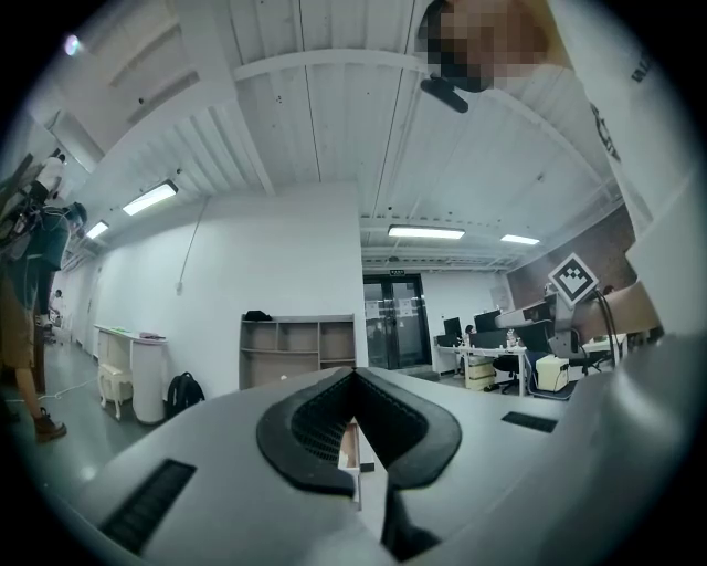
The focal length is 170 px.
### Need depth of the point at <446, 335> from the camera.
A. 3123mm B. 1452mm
A. 3123mm

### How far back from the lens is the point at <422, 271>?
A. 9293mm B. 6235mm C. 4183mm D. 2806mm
C. 4183mm

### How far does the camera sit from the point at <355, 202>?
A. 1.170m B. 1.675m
B. 1.675m

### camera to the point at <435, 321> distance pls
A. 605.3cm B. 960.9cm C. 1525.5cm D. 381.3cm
D. 381.3cm

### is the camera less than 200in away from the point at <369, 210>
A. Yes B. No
A. Yes

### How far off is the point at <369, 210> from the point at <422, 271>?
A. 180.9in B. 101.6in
B. 101.6in

